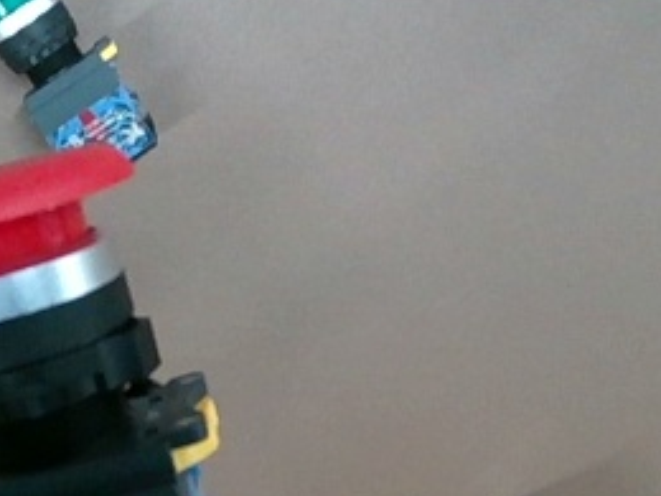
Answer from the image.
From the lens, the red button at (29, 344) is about twelve centimetres away.
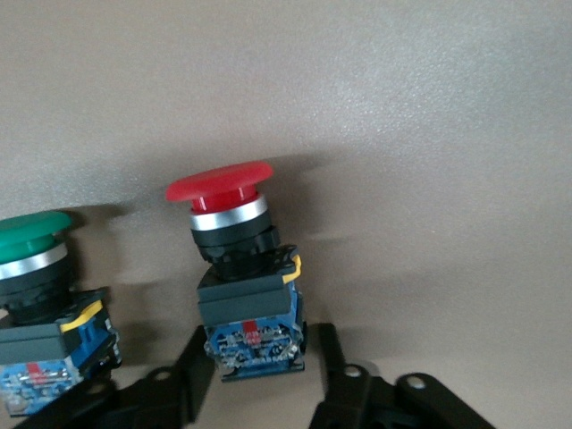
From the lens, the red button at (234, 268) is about twelve centimetres away.
